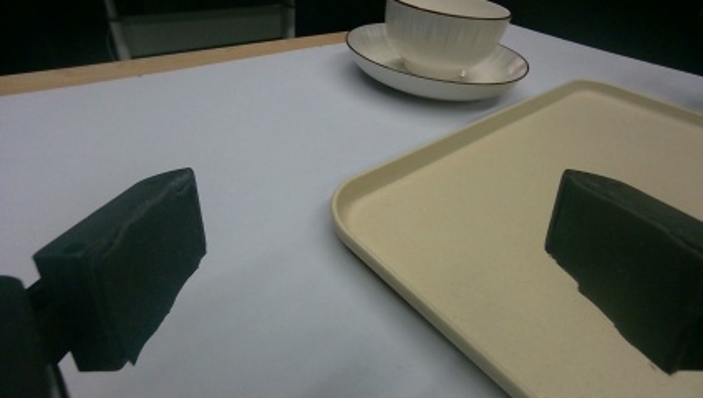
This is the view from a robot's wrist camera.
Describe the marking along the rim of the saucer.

A thin dark brown line runs along its rim.

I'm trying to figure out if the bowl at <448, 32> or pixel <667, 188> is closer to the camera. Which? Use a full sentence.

Between the bowl at <448, 32> and pixel <667, 188>, the one that comes first in depth is pixel <667, 188>.

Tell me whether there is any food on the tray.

No, there isn't any.

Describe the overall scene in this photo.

A white cup or bowl on a matching saucer and a beige tray with a raised rim sit on a white surface. Two dark gripper fingers reach in from the left and right sides. The background is dark, with a pale wood-coloured edge along the far side of the surface.

